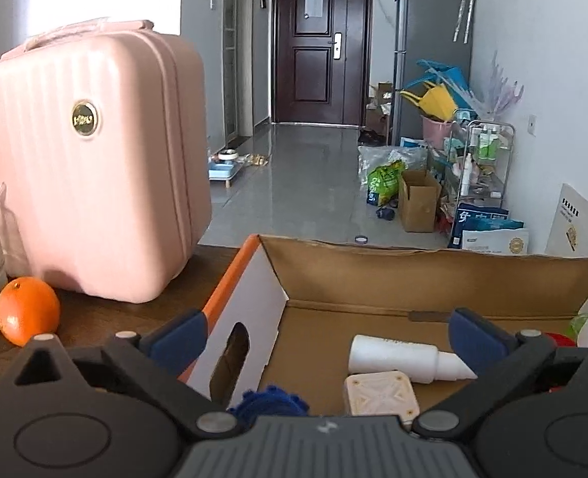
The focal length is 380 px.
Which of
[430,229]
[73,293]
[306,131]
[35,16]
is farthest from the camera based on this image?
[306,131]

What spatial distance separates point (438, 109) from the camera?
7.068 feet

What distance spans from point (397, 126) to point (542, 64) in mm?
1487

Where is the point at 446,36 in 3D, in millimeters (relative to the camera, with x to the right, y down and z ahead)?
(1063, -1436, 2267)

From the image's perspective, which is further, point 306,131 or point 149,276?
point 306,131

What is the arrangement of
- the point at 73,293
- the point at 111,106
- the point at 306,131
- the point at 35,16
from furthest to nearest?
the point at 306,131 > the point at 35,16 > the point at 73,293 > the point at 111,106

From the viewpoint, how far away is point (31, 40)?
29.5cm

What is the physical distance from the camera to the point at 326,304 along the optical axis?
1.065 ft

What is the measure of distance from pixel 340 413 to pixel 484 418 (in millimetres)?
190

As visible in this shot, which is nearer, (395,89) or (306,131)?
(395,89)

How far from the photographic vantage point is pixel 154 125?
26.1 cm

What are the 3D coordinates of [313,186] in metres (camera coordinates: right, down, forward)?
(0.135, -0.374, 2.709)

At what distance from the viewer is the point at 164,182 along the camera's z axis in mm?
288

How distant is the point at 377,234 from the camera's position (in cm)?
207.3

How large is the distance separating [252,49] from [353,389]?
12.716 feet

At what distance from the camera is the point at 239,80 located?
3518 millimetres

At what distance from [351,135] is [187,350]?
13.497 feet

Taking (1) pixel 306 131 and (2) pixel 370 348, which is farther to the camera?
(1) pixel 306 131

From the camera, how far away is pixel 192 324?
0.413ft

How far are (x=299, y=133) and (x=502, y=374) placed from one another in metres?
4.166

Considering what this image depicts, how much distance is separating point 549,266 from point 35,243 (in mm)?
463

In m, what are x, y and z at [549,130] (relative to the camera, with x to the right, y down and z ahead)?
(0.997, -0.418, 1.201)

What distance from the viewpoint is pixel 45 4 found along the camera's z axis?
2.149 m
